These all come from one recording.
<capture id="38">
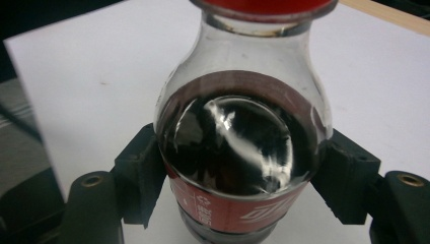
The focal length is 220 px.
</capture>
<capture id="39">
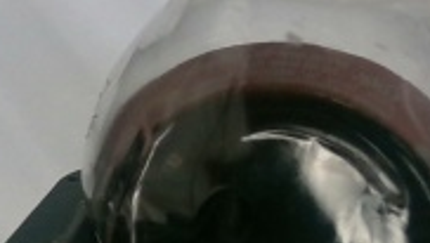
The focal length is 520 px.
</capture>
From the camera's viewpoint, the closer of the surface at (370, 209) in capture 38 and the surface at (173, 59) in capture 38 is the surface at (370, 209) in capture 38.
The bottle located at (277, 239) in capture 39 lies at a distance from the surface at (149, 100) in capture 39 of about one inch.
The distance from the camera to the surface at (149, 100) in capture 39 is three inches.
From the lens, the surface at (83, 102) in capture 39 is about eleven inches away.
